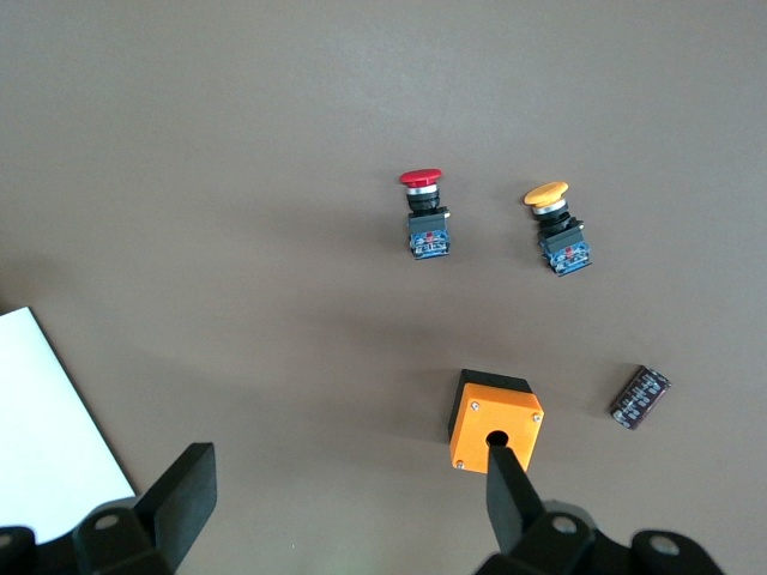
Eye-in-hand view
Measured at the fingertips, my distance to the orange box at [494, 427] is 305 mm.
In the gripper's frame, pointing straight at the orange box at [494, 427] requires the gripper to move down.
